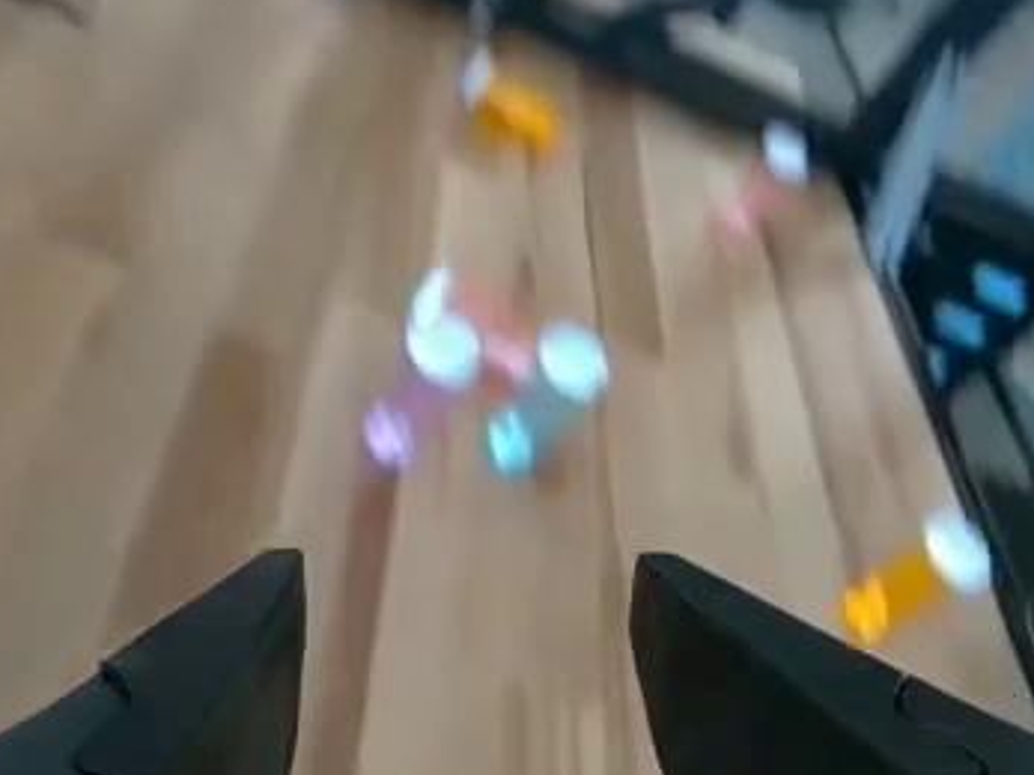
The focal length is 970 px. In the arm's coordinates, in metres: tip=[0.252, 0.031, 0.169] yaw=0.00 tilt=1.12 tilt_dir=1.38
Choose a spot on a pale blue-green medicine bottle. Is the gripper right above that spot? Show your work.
Pale blue-green medicine bottle: pixel (528, 424)
Spot straight below the gripper: below the image
Offset right in the image: about 0.107 m
Offset up in the image: about 0.202 m
Image right, in the arm's axes = (cos(yaw), sin(yaw)) = (cos(0.00), sin(0.00)) = (1.000, 0.000)
Image up, in the arm's axes = (-sin(yaw), cos(yaw)) = (0.000, 1.000)
Move = offset right * image right + offset up * image up = 0.107 * (1.000, 0.000) + 0.202 * (0.000, 1.000) = (0.107, 0.202) m
New position = tip + move = (0.252, 0.031) + (0.107, 0.202) = (0.359, 0.233) m
Length of the move = sqrt(0.107^2 + 0.202^2) = 0.229 m
Lined up (within 0.02 m)? 0.229 >= 0.02, so no
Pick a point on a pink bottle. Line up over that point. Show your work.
Pink bottle: pixel (409, 409)
Spot straight below the gripper: below the image
Offset right in the image: about 0.056 m
Offset up in the image: about 0.193 m
Image right, in the arm's axes = (cos(yaw), sin(yaw)) = (cos(0.00), sin(0.00)) = (1.000, 0.000)
Image up, in the arm's axes = (-sin(yaw), cos(yaw)) = (0.000, 1.000)
Move = offset right * image right + offset up * image up = 0.056 * (1.000, 0.000) + 0.193 * (0.000, 1.000) = (0.056, 0.193) m
New position = tip + move = (0.252, 0.031) + (0.056, 0.193) = (0.308, 0.224) m
Length of the move = sqrt(0.056^2 + 0.193^2) = 0.201 m
Lined up before moving (within 0.02 m)? 0.201 >= 0.02, so no
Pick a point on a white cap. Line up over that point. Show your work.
White cap: pixel (576, 368)
Spot straight below the gripper: below the image
Offset right in the image: about 0.107 m
Offset up in the image: about 0.198 m
Image right, in the arm's axes = (cos(yaw), sin(yaw)) = (cos(0.00), sin(0.00)) = (1.000, 0.000)
Image up, in the arm's axes = (-sin(yaw), cos(yaw)) = (0.000, 1.000)
Move = offset right * image right + offset up * image up = 0.107 * (1.000, 0.000) + 0.198 * (0.000, 1.000) = (0.107, 0.198) m
New position = tip + move = (0.252, 0.031) + (0.107, 0.198) = (0.359, 0.229) m
Length of the move = sqrt(0.107^2 + 0.198^2) = 0.225 m
Lined up before moving (within 0.02 m)? 0.225 >= 0.02, so no
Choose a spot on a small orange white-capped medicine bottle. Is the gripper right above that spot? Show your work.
Small orange white-capped medicine bottle: pixel (940, 570)
Spot straight below the gripper: below the image
Offset right in the image: about 0.277 m
Offset up in the image: about 0.160 m
Image right, in the arm's axes = (cos(yaw), sin(yaw)) = (cos(0.00), sin(0.00)) = (1.000, 0.000)
Image up, in the arm's axes = (-sin(yaw), cos(yaw)) = (0.000, 1.000)
Move = offset right * image right + offset up * image up = 0.277 * (1.000, 0.000) + 0.160 * (0.000, 1.000) = (0.277, 0.160) m
New position = tip + move = (0.252, 0.031) + (0.277, 0.160) = (0.529, 0.191) m
Length of the move = sqrt(0.277^2 + 0.160^2) = 0.320 m
Lined up (within 0.02 m)? 0.320 >= 0.02, so no
